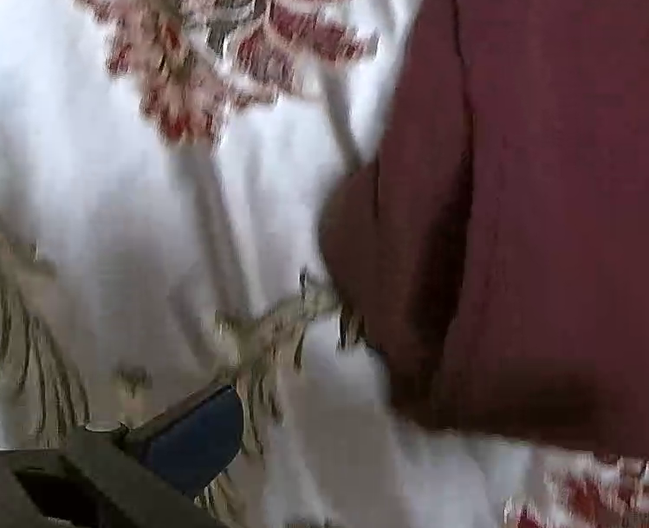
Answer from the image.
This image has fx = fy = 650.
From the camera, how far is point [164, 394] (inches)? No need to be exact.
Roughly 7 inches.
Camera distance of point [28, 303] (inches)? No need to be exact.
7 inches.
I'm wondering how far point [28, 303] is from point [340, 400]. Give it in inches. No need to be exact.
My estimate is 4 inches.
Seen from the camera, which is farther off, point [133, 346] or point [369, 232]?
Point [369, 232] is the farther one.
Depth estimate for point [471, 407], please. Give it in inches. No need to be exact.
Close to 8 inches.
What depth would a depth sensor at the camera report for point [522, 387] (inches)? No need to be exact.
Maybe 8 inches.
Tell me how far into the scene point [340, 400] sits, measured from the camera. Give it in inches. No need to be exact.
Approximately 8 inches.
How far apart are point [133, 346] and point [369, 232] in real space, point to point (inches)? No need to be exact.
Looks like 3 inches.
